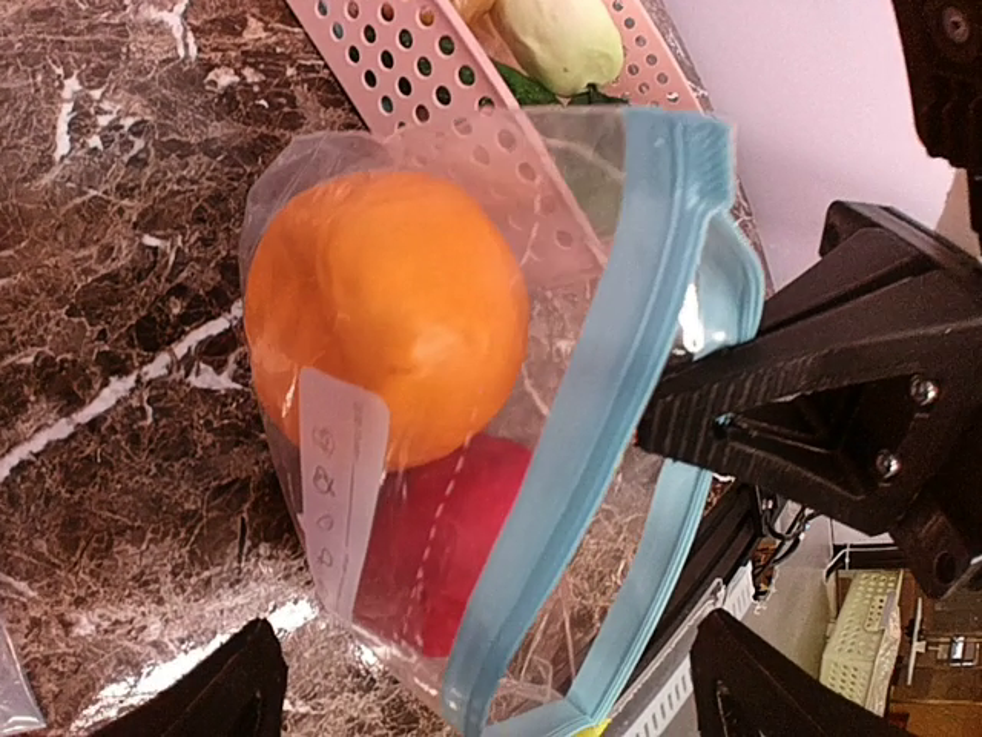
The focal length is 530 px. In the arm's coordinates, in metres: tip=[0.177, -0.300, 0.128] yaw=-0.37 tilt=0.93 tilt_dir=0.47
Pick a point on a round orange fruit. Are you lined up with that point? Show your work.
Round orange fruit: pixel (384, 307)
Going straight down, the gripper lands at: (283, 569)
Gap right in the picture ≈ -0.023 m (measured in the arm's xy plane; from this camera angle, the point appears right of the landing spot)
Gap up in the picture ≈ 0.064 m
Picture right, in the arm's axes = (cos(yaw), sin(yaw)) = (cos(-0.37), sin(-0.37)) = (0.932, -0.362)
Picture up, in the arm's axes = (-sin(yaw), cos(yaw)) = (0.362, 0.932)
Move = gap right · picture right + gap up · picture up = -0.023 · (0.932, -0.362) + 0.064 · (0.362, 0.932) = (0.002, 0.068) m
Target = tip + move = (0.177, -0.300) + (0.002, 0.068) = (0.179, -0.232) m
Distance to move = √(0.002² + 0.068²) = 0.068 m
Lined up (within 0.02 m)? 0.068 ≥ 0.02, so no
